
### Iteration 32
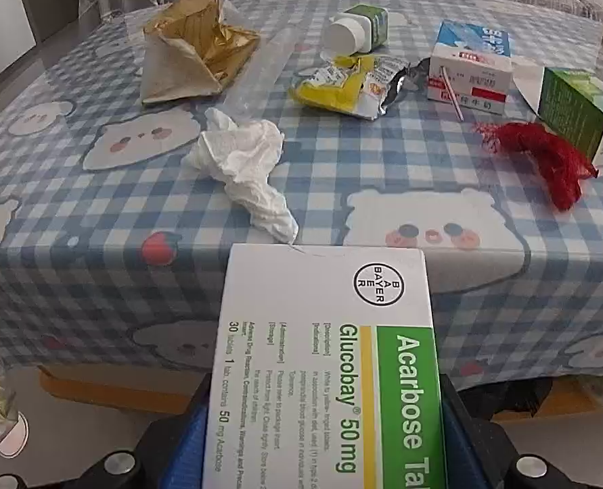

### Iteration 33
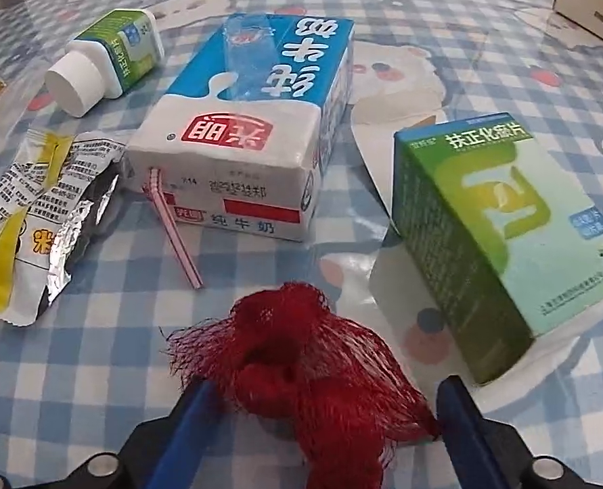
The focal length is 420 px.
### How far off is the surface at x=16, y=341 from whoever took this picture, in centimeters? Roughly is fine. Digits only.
14

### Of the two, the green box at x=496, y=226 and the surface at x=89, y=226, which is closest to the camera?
green box at x=496, y=226

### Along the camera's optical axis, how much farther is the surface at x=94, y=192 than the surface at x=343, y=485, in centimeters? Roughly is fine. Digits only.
7

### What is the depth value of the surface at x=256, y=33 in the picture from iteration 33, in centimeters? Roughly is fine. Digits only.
17

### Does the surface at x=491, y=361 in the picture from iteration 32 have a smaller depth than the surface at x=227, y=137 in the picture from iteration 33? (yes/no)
no

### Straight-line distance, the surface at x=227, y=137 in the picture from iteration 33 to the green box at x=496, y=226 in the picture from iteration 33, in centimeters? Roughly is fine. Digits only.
9

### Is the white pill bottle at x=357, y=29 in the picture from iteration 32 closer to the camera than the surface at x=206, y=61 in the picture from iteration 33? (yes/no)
no

